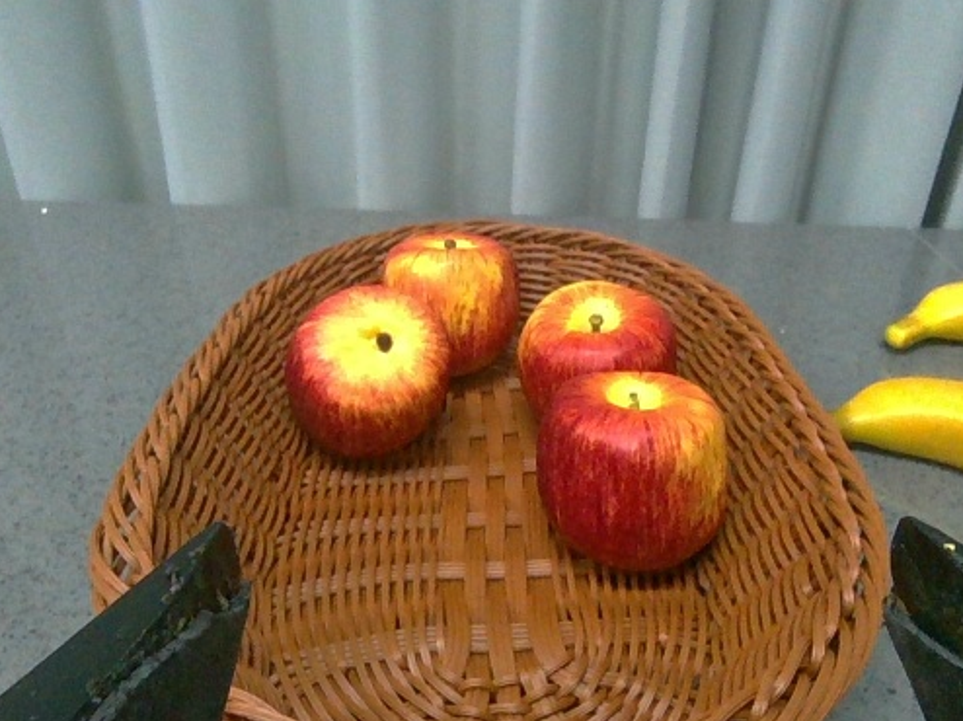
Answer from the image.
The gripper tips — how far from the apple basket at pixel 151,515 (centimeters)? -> 16.6 centimeters
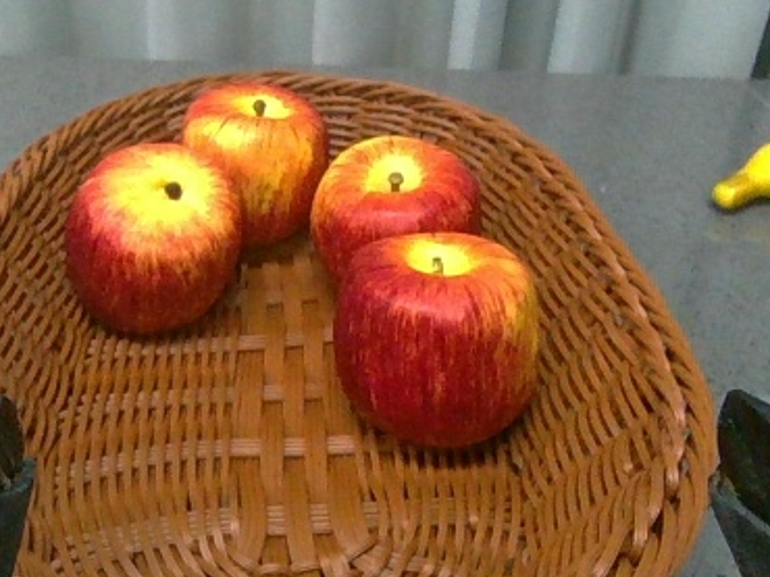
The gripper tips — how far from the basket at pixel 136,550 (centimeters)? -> 16.8 centimeters
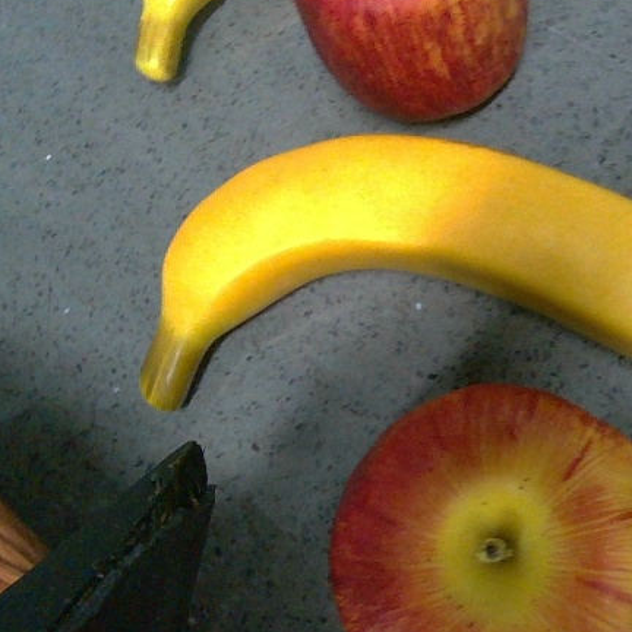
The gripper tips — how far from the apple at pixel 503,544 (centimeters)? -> 2.2 centimeters
